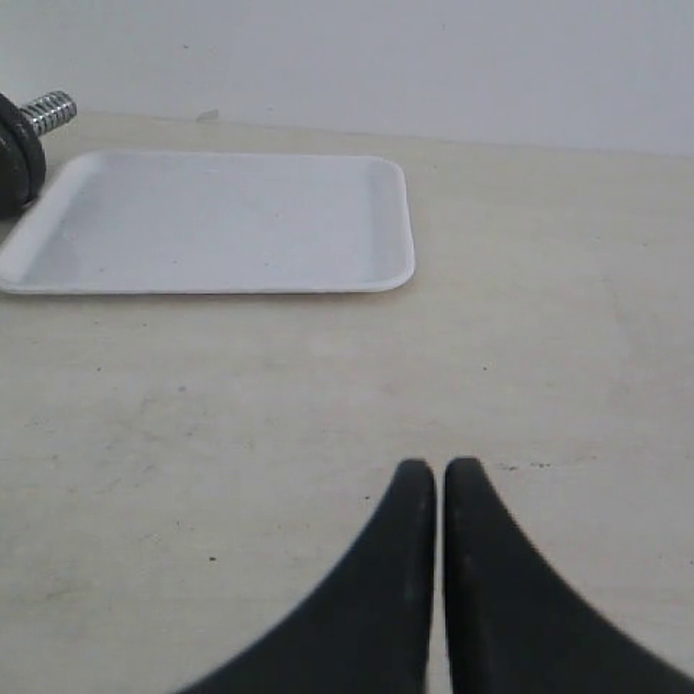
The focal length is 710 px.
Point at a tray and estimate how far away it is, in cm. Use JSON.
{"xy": [204, 224], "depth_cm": 51.5}
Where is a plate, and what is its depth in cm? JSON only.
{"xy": [233, 224], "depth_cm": 51.8}
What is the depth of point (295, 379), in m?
0.388
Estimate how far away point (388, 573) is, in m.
0.082
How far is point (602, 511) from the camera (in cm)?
33.0
